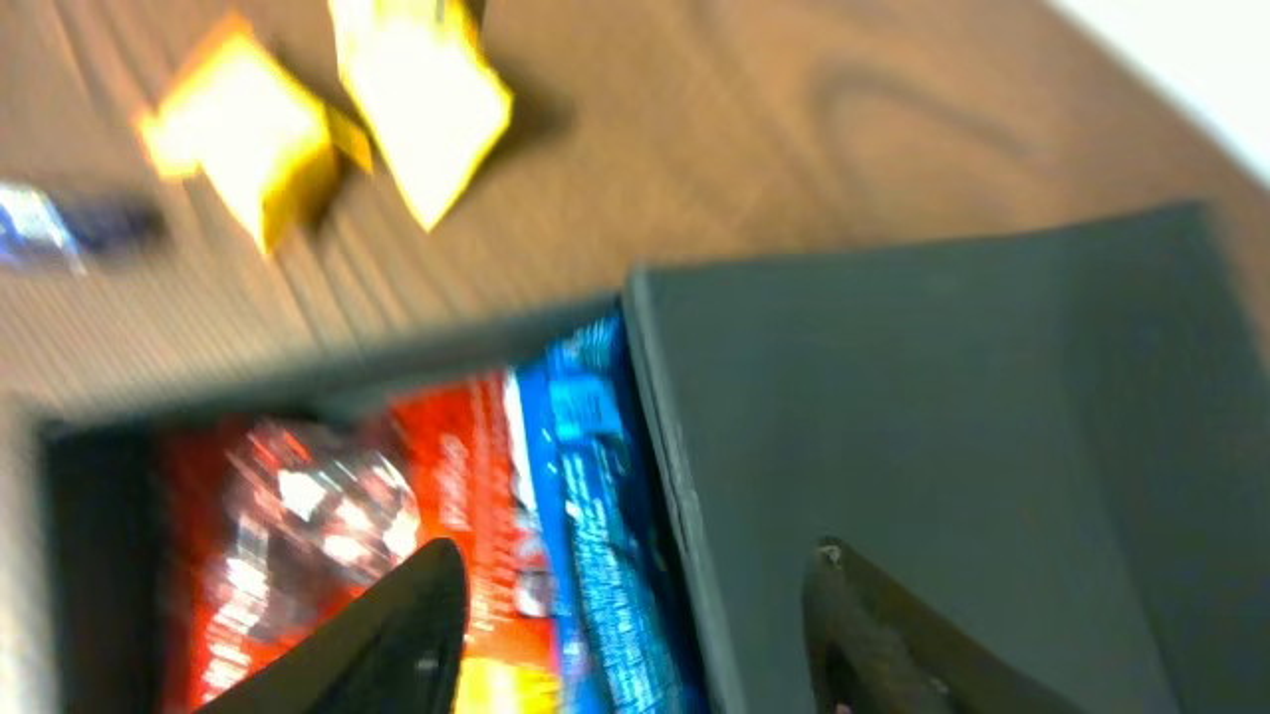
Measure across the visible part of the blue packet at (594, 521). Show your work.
Actual span ≈ 3.5 cm
Edge pixels: (542, 529), (654, 513)
Span in the image = √((654 - 542)² + (529 - 513)²) = 113 px
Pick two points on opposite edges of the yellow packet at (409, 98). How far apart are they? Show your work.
Actual span ≈ 5.4 cm
Edge pixels: (368, 121), (483, 59)
Span in the image = √((483 - 368)² + (121 - 59)²) = 131 px
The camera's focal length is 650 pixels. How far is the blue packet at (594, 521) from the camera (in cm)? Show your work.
Depth = focal length · actual span / span in the image = 650 · 3.5 / 113 = 20.1 cm
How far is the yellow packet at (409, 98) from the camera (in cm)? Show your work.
Depth = focal length · actual span / span in the image = 650 · 5.4 / 131 = 26.8 cm
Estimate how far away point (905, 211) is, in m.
0.27
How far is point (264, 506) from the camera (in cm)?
21.5
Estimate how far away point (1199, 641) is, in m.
0.24
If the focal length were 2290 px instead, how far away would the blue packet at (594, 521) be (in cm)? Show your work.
Depth = focal length · actual span / span in the image = 2290 · 3.5 / 113 = 70.9 cm
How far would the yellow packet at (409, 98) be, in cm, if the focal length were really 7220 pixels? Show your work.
Depth = focal length · actual span / span in the image = 7220 · 5.4 / 131 = 297.6 cm
